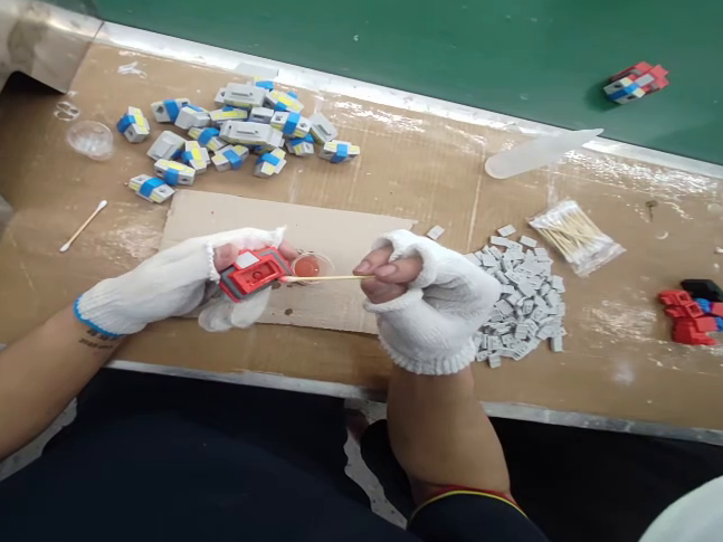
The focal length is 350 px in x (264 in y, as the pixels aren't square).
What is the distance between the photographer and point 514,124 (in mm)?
449

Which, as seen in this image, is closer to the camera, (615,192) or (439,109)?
(439,109)

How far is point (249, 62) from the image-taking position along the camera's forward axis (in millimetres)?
323

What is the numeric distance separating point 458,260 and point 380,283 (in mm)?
43

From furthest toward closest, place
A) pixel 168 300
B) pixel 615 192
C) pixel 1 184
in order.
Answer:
pixel 615 192 > pixel 1 184 > pixel 168 300

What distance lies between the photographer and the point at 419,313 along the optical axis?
213mm

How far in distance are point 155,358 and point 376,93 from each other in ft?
1.40

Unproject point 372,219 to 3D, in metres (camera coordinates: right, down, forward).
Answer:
(0.010, -0.069, 0.368)

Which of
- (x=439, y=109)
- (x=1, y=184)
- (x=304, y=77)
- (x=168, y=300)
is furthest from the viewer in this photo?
(x=439, y=109)

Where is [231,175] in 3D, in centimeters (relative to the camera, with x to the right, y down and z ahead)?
(-12.3, -12.3, 31.2)

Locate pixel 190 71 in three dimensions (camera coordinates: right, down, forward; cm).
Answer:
(-16.6, -26.7, 29.6)

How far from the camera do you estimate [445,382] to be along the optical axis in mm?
296

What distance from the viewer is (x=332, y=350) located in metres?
0.35

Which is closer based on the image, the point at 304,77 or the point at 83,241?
the point at 83,241

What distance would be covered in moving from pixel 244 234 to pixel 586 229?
0.39m

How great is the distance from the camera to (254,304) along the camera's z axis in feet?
0.77

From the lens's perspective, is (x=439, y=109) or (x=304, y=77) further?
(x=439, y=109)

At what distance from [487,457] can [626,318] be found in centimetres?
28.1

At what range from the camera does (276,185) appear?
1.081 feet

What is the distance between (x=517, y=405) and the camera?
0.44 m

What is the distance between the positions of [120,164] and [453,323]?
1.055ft

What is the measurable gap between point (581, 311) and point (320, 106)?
0.41 meters

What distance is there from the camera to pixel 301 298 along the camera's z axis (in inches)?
13.20
